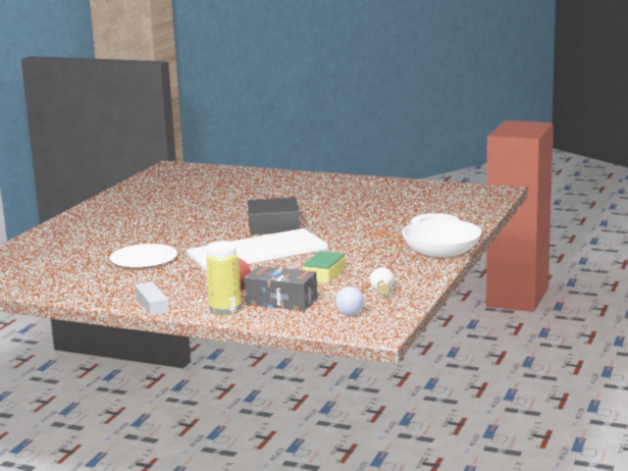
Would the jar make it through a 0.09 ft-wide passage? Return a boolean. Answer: false
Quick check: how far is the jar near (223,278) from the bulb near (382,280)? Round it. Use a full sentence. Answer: In the real scene, the jar near (223,278) and the bulb near (382,280) are separated by 1 ft, point to point.
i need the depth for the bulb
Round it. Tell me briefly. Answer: From the lens, the bulb is about 8 ft away.
